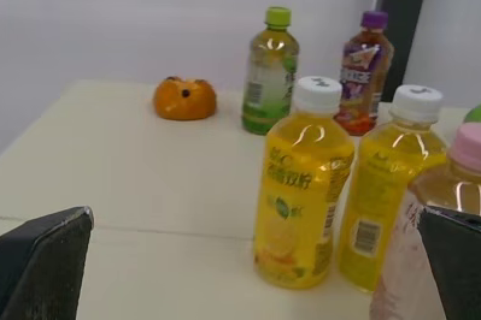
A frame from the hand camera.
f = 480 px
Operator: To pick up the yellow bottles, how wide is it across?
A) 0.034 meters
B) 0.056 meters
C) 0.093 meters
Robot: B
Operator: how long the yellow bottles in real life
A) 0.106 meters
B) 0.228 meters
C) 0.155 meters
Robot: C
